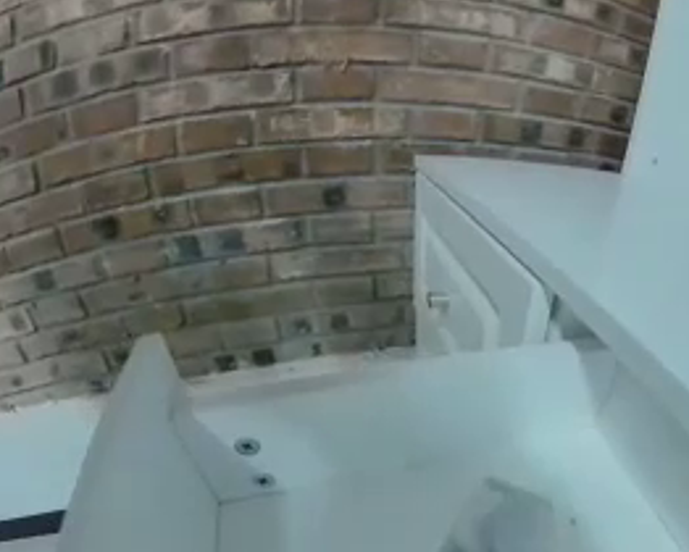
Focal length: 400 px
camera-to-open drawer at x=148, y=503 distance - 167 mm
